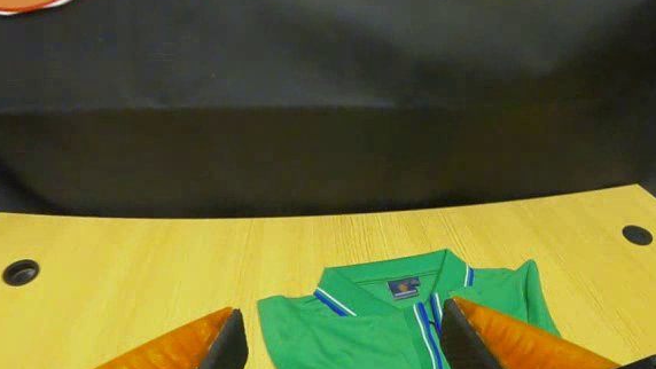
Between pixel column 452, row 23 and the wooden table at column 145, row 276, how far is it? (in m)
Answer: They're about 0.472 meters apart.
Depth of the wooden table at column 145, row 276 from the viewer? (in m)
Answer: The wooden table at column 145, row 276 sits about 0.383 meters away.
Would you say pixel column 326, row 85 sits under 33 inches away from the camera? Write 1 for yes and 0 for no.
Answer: 1
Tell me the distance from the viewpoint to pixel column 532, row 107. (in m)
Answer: I'd estimate 0.408 meters.
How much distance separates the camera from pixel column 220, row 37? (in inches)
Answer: It's about 13.3 inches away.
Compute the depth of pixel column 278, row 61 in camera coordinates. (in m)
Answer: The camera is 0.354 meters from pixel column 278, row 61.
